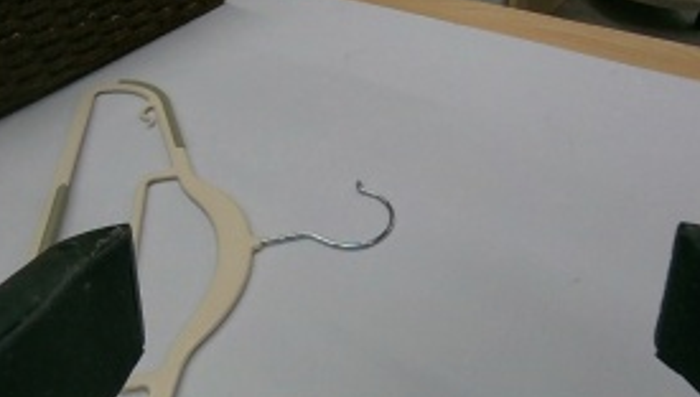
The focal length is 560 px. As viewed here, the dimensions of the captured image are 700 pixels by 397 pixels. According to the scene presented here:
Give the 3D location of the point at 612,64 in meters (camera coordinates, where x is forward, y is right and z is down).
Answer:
(0.417, 0.197, -0.100)

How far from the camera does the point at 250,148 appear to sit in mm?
372

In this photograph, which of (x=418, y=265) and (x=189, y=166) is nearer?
(x=418, y=265)

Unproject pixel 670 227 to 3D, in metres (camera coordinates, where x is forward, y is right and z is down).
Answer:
(0.292, 0.170, 0.016)

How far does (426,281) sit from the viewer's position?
0.912ft

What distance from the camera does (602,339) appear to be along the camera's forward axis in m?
0.246

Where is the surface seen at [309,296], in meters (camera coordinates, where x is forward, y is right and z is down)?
(0.276, -0.020, 0.049)

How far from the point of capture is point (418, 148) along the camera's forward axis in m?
0.359

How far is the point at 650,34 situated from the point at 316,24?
1509mm

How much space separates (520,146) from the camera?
0.352 m

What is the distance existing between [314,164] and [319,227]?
0.058 metres

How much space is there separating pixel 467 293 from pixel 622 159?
14.5 cm

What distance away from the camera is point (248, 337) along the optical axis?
0.854ft

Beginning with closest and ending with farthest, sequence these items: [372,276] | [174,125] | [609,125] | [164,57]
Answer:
[372,276]
[609,125]
[174,125]
[164,57]

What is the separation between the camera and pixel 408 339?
254mm

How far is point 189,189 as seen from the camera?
34.1 cm

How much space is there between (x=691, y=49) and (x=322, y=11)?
0.323 metres

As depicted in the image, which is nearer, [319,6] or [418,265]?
[418,265]

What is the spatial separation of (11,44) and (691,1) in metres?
1.800

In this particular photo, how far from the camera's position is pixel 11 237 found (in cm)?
32.3

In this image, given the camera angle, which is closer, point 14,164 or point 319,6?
point 14,164

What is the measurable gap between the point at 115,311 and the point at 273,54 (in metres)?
0.412

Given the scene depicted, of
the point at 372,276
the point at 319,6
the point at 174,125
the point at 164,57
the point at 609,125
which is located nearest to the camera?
the point at 372,276
